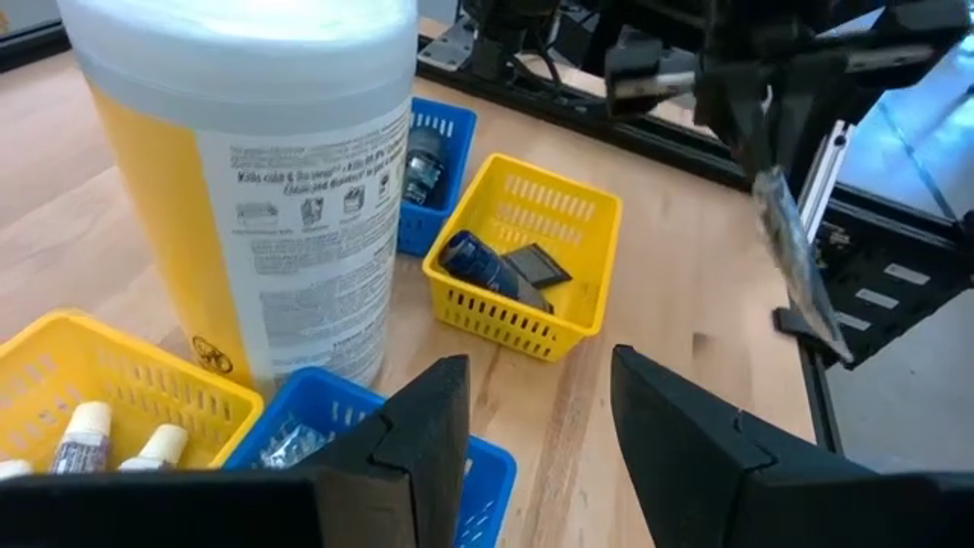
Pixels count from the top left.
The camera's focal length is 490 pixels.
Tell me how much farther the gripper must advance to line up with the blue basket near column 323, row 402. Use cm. Approximately 10.7 cm
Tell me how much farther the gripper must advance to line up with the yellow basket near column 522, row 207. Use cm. Approximately 31.1 cm
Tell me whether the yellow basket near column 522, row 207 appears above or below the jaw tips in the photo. Above
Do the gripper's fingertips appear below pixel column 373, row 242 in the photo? Yes
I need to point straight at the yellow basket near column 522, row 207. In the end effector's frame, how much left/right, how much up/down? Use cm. 1.5 cm right and 2.9 cm down
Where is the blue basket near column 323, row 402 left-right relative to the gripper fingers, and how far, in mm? 92 mm left
